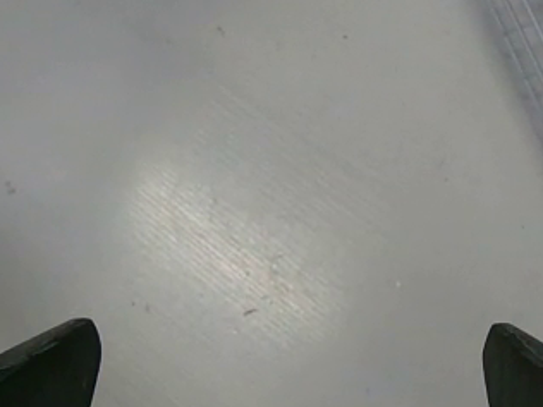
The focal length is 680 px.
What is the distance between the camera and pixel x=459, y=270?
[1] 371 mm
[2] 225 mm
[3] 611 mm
1
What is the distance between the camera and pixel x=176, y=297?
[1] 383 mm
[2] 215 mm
1
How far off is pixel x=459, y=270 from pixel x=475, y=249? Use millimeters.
15 mm
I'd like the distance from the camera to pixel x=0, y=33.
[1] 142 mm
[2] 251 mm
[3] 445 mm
3
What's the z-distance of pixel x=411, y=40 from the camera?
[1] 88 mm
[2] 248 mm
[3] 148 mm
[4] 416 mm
4
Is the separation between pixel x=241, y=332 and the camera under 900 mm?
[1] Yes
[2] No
1
